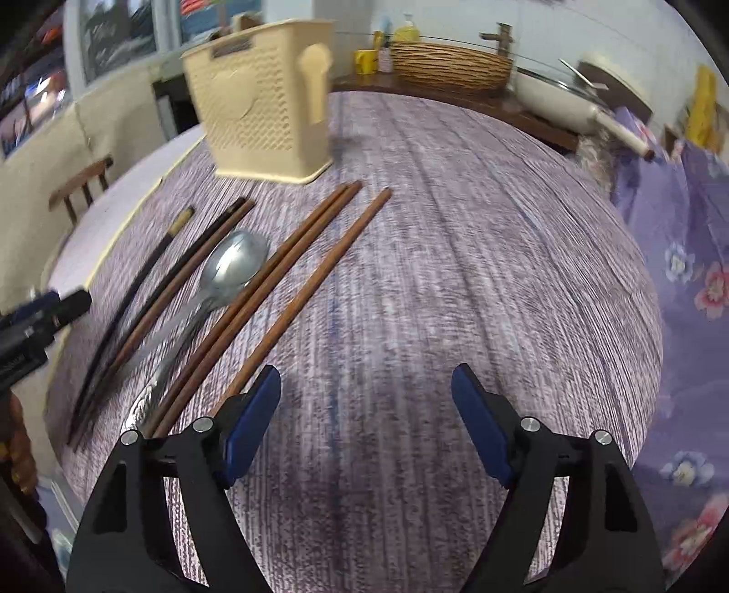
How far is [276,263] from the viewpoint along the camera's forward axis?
174 millimetres

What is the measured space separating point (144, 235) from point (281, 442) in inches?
9.39

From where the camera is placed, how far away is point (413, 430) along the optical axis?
0.115 meters

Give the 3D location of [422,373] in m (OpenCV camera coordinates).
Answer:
(0.028, 0.039, 0.132)

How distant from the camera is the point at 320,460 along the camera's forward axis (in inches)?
4.16

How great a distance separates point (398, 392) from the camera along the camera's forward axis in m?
0.126

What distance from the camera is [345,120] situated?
36.9cm

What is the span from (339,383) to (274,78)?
0.222 meters

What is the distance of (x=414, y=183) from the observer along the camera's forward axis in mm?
243

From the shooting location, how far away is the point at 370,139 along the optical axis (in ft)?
1.028

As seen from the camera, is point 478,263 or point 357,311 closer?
point 357,311

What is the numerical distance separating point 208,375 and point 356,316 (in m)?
0.088

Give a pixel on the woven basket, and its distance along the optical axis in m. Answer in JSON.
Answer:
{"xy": [449, 68], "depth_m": 0.519}

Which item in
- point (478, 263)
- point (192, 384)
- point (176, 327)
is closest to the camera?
point (192, 384)

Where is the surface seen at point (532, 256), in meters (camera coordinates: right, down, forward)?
(0.126, -0.028, 0.184)

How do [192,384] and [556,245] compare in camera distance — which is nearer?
[192,384]

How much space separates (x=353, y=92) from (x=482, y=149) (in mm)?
383

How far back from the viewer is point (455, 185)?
244mm
